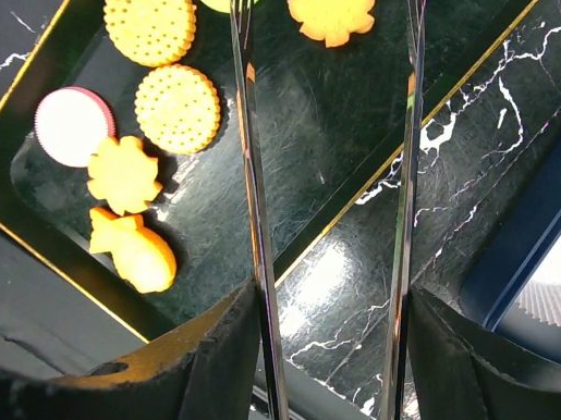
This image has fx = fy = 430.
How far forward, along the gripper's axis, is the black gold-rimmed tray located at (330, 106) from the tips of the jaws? About 13.1 cm.
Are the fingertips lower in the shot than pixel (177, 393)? No.
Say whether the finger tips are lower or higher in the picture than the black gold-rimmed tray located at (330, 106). Lower.
